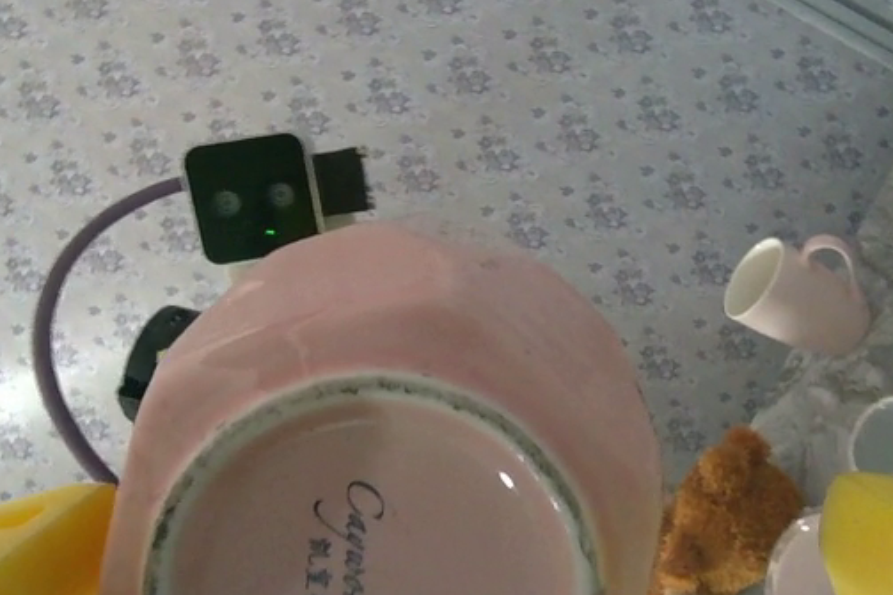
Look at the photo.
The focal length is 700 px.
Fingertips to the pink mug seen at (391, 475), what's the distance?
about 0.022 m
